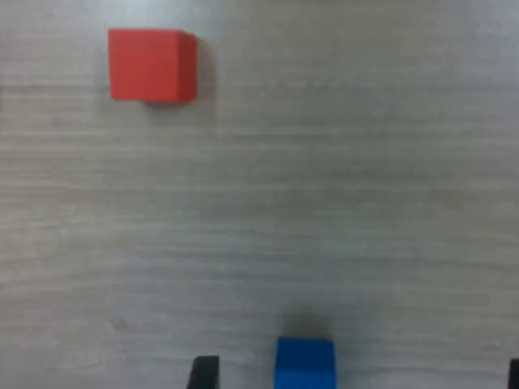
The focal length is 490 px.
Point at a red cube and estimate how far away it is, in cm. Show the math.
Pixel: (153, 64)
Endpoints: (109, 66), (196, 66)
Size in pixels = 196 - 109 = 87 px
Real size ≈ 3.4 cm
Distance = focal length · real size / size in pixels = 490 · 3.4 / 87 = 19.1 cm
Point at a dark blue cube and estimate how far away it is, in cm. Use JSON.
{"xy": [304, 363], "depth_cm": 20.6}
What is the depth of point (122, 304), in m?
0.230
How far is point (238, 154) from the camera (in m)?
0.207
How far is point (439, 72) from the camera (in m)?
0.191
